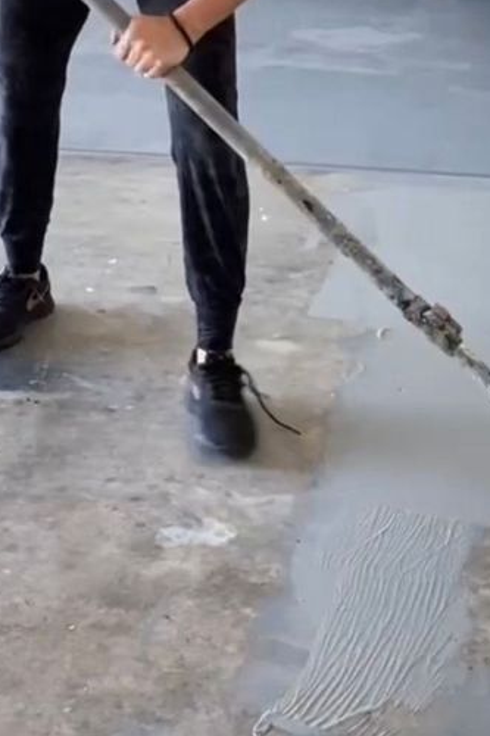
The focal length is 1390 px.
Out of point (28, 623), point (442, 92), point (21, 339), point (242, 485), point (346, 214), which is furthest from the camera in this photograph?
point (442, 92)

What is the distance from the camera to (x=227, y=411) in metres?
2.06

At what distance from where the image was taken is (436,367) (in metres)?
2.30

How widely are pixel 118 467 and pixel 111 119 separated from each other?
6.17 ft

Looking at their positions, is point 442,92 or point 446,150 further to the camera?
point 442,92

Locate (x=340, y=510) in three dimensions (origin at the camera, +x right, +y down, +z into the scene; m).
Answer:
(0.13, 0.19, 1.88)

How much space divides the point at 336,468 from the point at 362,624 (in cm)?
37

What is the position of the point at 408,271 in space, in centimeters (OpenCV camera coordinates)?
(31, -18, 265)

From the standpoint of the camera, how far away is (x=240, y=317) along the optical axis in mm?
2492

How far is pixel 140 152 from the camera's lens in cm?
339

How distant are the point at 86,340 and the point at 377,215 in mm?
838

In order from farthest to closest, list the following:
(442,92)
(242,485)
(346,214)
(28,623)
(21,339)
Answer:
(442,92), (346,214), (21,339), (242,485), (28,623)

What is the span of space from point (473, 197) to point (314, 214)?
4.24 feet

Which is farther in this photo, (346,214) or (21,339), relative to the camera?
(346,214)

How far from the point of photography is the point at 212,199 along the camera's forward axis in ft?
6.77

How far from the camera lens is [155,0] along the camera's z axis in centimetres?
204

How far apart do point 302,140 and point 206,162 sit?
152 cm

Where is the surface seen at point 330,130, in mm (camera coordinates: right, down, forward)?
(223, -621, 3605)

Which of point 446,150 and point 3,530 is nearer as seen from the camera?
point 3,530

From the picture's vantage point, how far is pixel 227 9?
1.80 metres

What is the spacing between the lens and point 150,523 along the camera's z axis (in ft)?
6.05

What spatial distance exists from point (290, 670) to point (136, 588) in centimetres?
24

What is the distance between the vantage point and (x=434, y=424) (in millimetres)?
2119
